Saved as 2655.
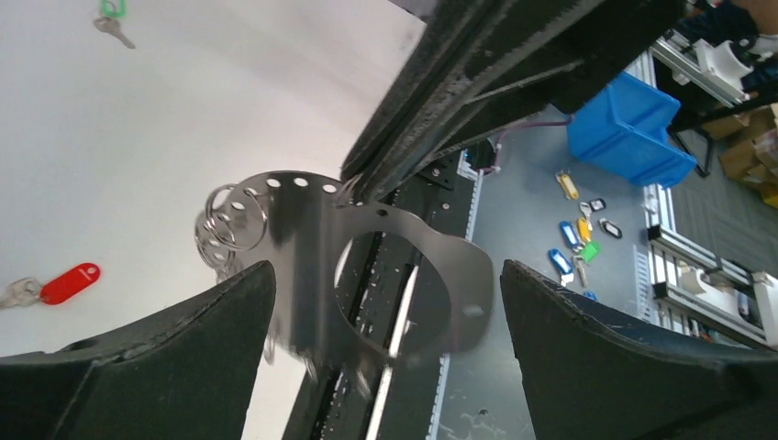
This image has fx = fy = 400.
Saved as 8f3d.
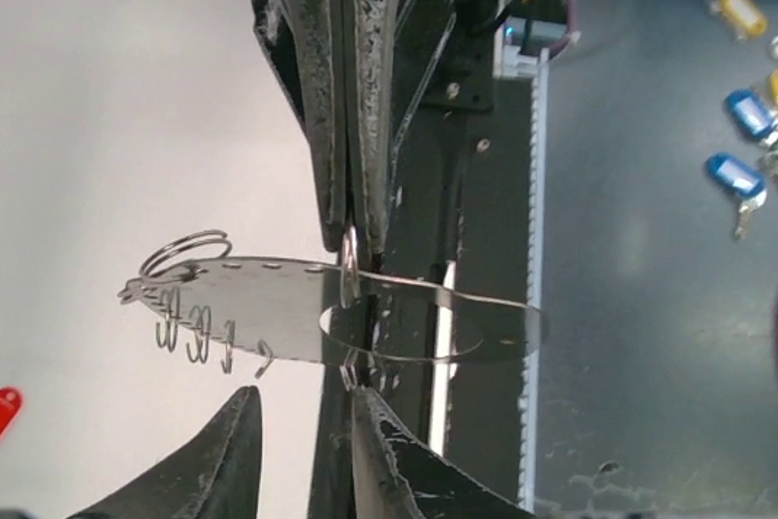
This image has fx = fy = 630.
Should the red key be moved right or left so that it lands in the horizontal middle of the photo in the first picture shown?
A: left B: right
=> B: right
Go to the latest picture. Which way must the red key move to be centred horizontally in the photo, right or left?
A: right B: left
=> A: right
